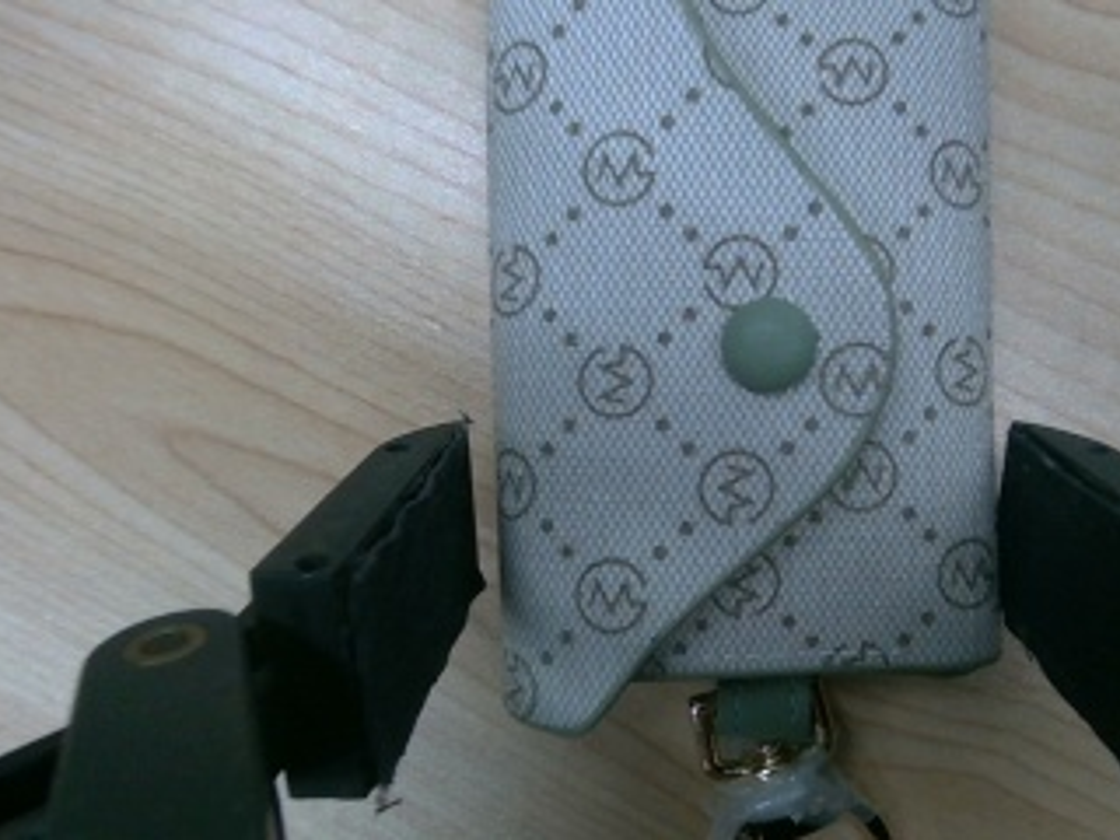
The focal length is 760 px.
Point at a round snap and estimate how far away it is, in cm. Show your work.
Pixel: (771, 344)
Endpoints: (722, 346), (817, 346)
Apparent size = 817 − 722 = 95 px
Actual size ≈ 1.0 cm
Distance from the camera = focal length × actual size ÷ apparent size = 760 × 1.0 ÷ 95 = 8.0 cm
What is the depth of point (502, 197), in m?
0.081
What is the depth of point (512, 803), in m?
0.112
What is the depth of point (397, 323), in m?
0.113
